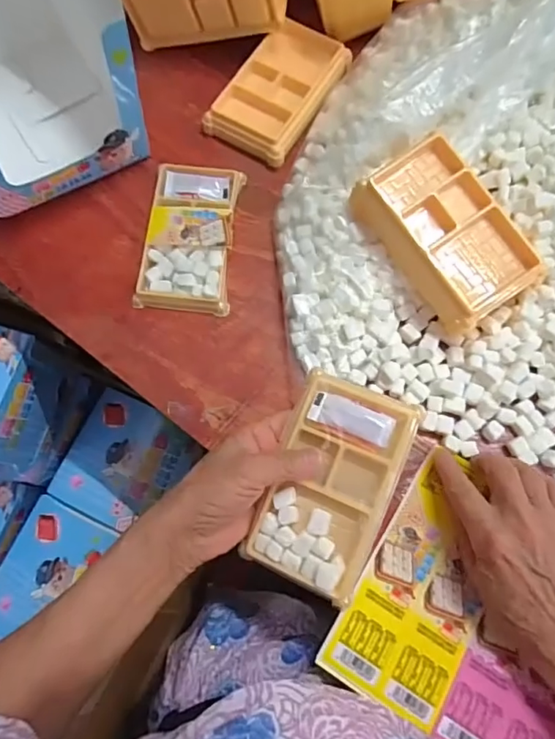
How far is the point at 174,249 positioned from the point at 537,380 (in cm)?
30.9

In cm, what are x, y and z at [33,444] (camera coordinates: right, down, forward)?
(-27.1, 8.3, 54.9)

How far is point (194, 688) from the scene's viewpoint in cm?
37.3

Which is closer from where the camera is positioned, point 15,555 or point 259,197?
point 259,197

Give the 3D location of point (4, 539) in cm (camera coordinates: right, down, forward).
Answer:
(-32.6, 20.3, 59.2)

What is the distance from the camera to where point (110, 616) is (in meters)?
0.291

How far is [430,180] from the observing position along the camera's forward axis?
15.10 inches

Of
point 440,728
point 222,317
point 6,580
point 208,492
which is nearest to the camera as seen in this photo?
point 208,492

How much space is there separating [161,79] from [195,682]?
543mm

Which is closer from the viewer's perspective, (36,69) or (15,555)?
(36,69)

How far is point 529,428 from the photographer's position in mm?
377

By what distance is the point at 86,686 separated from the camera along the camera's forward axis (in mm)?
284

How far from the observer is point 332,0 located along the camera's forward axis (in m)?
0.448

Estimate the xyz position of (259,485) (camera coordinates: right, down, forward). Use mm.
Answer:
(-11, 71, 303)

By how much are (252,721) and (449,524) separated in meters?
0.191

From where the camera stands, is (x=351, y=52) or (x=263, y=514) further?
(x=351, y=52)

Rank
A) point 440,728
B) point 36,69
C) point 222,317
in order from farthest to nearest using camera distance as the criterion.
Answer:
point 36,69 → point 222,317 → point 440,728

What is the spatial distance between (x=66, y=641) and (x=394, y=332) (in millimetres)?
304

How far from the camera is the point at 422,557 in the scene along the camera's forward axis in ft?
1.177

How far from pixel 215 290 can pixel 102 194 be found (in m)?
0.145

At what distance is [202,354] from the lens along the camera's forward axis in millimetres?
404

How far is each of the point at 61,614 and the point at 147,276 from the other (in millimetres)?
251

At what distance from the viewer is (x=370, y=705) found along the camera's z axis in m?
0.300
